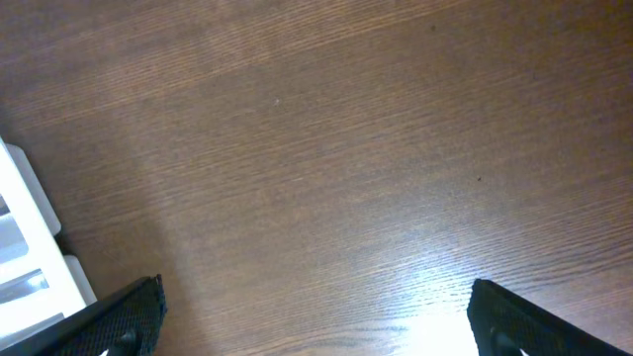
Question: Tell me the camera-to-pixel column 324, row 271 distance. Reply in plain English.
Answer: Pixel column 324, row 271 lies at roughly 297 millimetres from the camera.

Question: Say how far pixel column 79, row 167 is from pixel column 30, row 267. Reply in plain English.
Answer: The distance from pixel column 79, row 167 to pixel column 30, row 267 is 93 millimetres.

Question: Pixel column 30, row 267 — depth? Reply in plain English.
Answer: Relative to the camera, pixel column 30, row 267 sits at a depth of 270 millimetres.

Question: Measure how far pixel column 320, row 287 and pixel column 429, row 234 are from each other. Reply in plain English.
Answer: The distance from pixel column 320, row 287 to pixel column 429, row 234 is 112 millimetres.

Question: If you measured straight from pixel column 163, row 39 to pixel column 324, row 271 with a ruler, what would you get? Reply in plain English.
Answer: The vector from pixel column 163, row 39 to pixel column 324, row 271 has a length of 249 millimetres.

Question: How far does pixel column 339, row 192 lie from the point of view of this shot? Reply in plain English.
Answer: Pixel column 339, row 192 sits 290 millimetres from the camera.

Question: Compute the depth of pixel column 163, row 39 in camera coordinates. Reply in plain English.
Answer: Seen from the camera, pixel column 163, row 39 lies at a depth of 272 millimetres.

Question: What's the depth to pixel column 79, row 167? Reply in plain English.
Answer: Pixel column 79, row 167 appears at a camera distance of 280 millimetres.

